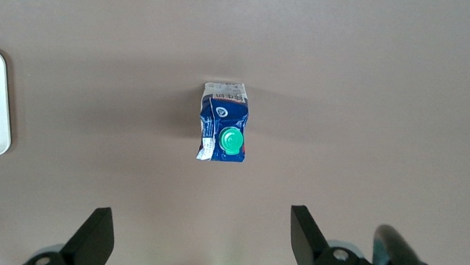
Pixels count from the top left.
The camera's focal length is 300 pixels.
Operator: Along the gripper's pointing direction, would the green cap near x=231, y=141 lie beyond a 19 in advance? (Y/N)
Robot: N
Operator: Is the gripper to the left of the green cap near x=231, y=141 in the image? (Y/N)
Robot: Y
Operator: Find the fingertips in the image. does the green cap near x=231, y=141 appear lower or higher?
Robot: higher
